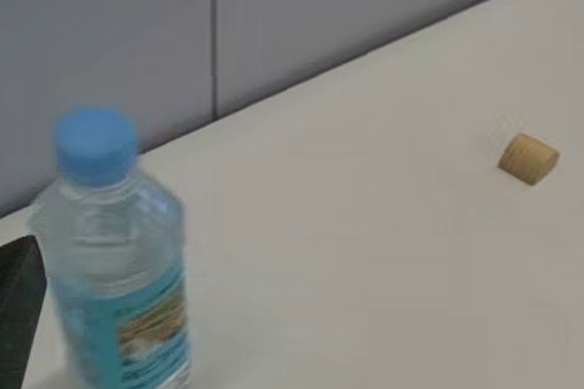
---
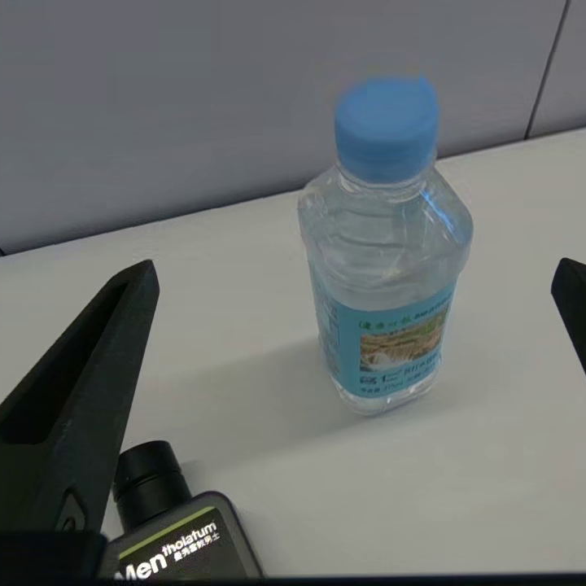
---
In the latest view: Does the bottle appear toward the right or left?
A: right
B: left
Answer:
A
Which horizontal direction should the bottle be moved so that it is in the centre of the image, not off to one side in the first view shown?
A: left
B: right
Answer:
B
